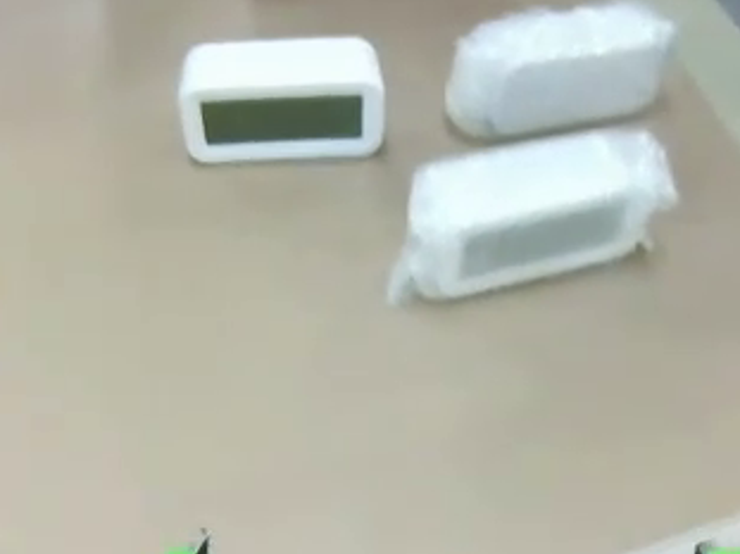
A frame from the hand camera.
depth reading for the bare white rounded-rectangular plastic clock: 54.6 centimetres
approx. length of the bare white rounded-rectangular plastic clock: 13.1 centimetres
